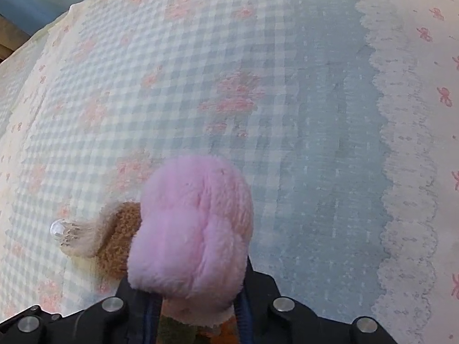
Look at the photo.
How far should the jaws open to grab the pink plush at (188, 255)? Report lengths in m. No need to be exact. It's about 0.04 meters across.
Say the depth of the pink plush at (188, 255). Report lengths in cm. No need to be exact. Depth: 8 centimeters.
